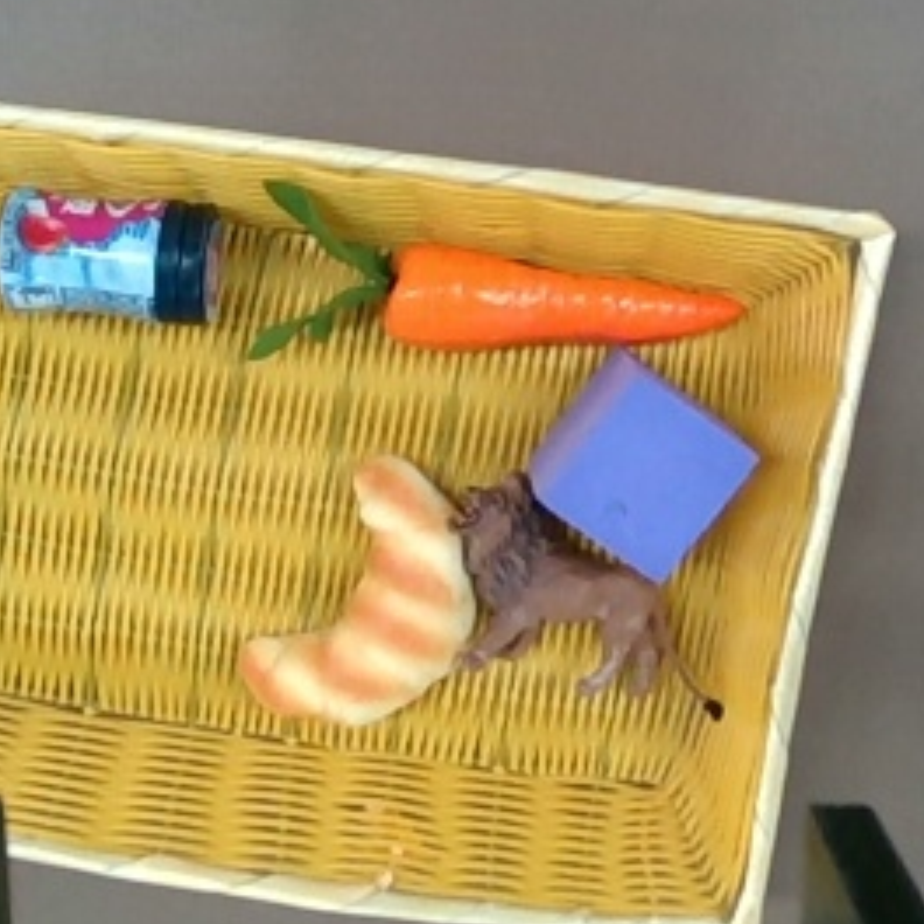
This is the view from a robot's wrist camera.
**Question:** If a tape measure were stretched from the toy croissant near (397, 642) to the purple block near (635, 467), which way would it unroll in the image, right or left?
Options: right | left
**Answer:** right

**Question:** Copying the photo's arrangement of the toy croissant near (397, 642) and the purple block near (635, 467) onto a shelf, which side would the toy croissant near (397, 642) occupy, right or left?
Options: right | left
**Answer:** left

